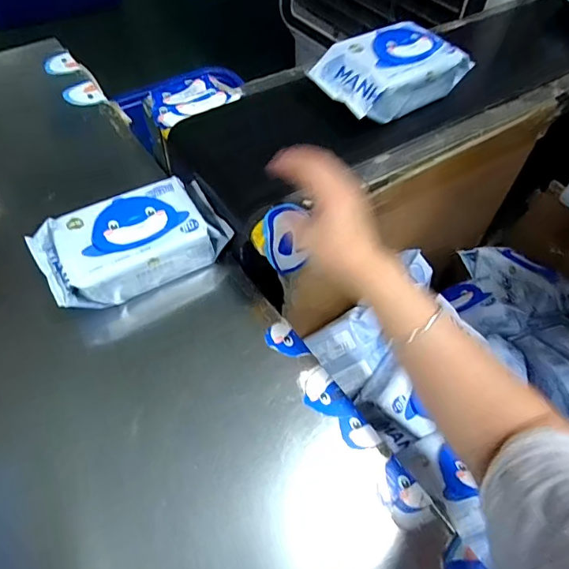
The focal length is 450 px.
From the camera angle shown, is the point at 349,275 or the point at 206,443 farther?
the point at 206,443

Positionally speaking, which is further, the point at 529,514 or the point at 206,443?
the point at 206,443

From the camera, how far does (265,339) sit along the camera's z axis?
0.54 m

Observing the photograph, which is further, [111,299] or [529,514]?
[111,299]

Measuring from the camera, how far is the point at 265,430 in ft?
1.59

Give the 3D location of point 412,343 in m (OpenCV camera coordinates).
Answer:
(0.115, 0.053, 0.407)

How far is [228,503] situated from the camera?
455mm

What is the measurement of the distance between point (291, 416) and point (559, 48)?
38.36 inches

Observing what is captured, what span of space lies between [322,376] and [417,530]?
0.18 m

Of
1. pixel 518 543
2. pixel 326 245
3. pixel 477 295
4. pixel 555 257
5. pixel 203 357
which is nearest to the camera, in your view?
pixel 518 543

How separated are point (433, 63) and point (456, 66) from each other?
60mm

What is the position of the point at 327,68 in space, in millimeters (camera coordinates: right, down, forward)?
(58, -291, 607)

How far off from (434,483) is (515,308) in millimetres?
359

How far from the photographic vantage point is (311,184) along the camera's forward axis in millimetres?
411

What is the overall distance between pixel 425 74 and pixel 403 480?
1.652ft

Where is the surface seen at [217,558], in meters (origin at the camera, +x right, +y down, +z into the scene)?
(-0.063, 0.258, 0.432)

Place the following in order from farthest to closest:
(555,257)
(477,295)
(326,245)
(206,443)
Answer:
1. (555,257)
2. (477,295)
3. (206,443)
4. (326,245)

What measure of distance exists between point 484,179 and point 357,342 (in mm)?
412

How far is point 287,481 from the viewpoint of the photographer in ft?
1.52

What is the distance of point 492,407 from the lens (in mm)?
375

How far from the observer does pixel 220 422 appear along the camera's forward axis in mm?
488

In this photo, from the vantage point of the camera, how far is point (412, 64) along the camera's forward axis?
59.5 centimetres

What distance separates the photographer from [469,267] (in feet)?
2.97
